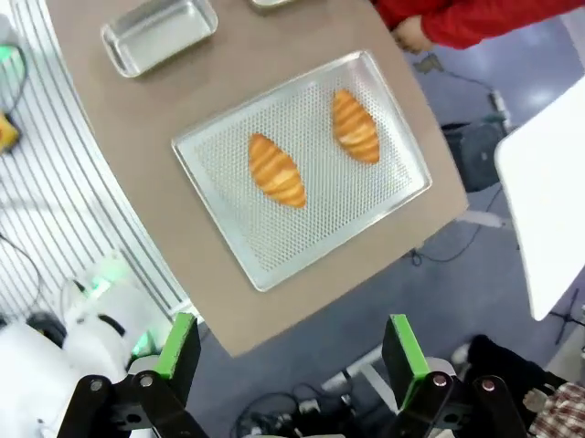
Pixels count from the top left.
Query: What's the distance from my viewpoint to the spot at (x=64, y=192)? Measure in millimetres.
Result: roughly 605 mm
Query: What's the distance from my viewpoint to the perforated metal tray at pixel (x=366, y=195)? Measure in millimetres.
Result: roughly 614 mm
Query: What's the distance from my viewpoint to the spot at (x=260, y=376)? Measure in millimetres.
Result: roughly 1593 mm
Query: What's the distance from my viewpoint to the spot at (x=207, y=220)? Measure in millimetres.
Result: roughly 553 mm
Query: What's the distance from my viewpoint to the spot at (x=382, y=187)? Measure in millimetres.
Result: roughly 620 mm
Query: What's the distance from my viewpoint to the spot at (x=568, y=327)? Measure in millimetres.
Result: roughly 2250 mm
